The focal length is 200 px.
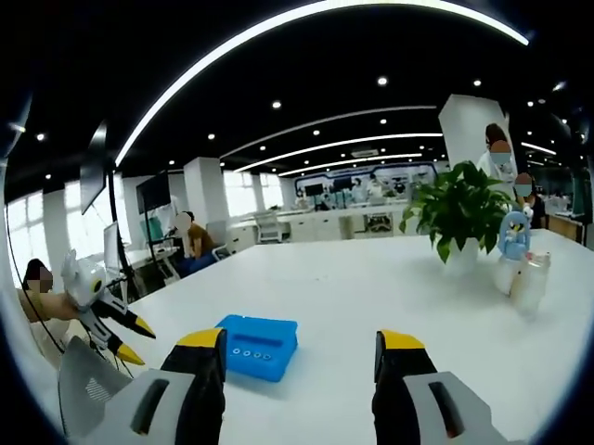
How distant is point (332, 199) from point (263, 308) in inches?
188.55

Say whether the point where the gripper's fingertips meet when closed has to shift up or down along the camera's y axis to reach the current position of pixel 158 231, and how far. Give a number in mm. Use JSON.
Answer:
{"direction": "up", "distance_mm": 115}

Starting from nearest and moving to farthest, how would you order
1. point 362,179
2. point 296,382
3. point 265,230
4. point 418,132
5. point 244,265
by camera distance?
1. point 296,382
2. point 244,265
3. point 265,230
4. point 418,132
5. point 362,179

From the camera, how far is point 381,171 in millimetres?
4916

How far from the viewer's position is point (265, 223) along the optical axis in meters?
3.19

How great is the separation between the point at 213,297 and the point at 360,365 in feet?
1.75

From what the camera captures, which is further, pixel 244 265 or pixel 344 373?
pixel 244 265

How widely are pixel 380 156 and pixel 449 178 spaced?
515.5 cm

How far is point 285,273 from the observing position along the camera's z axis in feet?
2.51

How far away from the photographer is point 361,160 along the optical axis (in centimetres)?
487.0

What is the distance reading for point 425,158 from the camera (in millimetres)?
4376

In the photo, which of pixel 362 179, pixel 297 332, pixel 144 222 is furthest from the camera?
pixel 362 179

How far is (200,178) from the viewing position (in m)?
3.54

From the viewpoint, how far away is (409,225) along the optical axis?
234.1 cm

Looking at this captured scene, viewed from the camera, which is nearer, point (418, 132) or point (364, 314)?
point (364, 314)

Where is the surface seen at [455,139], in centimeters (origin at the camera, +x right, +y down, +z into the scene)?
(233.9, -146.5, 197.4)

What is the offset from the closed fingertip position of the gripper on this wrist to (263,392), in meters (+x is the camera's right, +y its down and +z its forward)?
(-0.062, 0.184, 0.107)

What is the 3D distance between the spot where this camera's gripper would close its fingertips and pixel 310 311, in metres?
0.37

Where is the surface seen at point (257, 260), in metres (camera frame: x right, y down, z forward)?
(-0.226, 0.126, 1.030)

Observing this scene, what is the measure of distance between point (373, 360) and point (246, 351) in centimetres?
24.2

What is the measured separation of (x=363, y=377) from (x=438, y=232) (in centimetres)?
43.6

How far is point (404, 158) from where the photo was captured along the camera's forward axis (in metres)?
4.64

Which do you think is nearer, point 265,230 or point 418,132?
point 265,230

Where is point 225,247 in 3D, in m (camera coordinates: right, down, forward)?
(-0.934, 0.144, 2.361)

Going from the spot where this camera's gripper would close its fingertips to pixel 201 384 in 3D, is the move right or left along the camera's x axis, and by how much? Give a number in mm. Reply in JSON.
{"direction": "left", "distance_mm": 56}

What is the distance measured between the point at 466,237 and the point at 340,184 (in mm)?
4948

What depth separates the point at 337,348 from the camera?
0.32 meters
